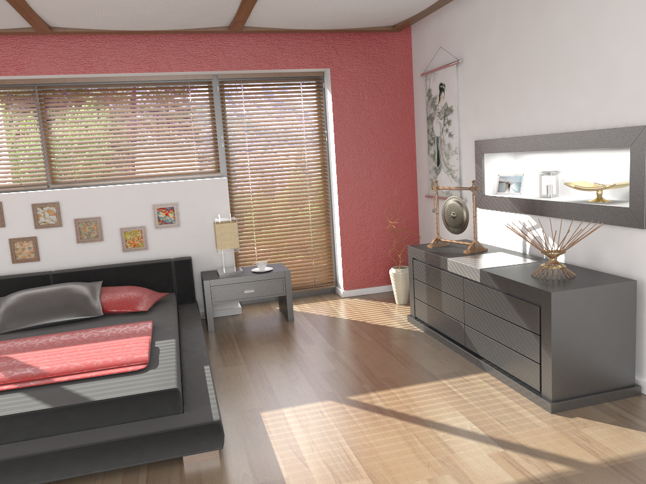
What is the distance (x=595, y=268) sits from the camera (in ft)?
10.4

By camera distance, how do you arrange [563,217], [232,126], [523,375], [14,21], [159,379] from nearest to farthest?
[159,379], [523,375], [563,217], [14,21], [232,126]

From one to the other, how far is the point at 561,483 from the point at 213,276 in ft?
9.92

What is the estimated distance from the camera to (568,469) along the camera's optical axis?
2271 mm

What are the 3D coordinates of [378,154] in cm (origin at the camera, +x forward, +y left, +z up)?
(521, -51, 81)

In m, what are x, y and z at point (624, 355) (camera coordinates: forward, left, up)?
(2.85, -1.53, -0.58)

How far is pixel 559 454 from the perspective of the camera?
2.39 m

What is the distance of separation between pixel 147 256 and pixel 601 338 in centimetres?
345

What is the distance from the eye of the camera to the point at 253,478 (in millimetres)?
2355

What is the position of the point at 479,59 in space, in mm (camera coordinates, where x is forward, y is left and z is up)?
(4099, -1144, 1338)

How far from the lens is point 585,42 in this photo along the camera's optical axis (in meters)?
3.07

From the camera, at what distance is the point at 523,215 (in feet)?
12.4

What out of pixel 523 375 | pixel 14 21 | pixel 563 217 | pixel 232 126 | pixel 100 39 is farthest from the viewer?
pixel 232 126

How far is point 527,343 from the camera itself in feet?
9.55

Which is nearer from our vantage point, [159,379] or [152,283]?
[159,379]

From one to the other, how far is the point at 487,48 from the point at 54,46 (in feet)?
10.9

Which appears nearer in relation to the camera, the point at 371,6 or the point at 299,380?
the point at 299,380

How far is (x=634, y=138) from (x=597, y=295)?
805 mm

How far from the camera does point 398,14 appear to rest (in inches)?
167

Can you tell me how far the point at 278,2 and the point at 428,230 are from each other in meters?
2.47

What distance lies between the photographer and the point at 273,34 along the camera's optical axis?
4824mm

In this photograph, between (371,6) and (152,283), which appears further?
(152,283)

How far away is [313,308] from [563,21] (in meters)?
2.95
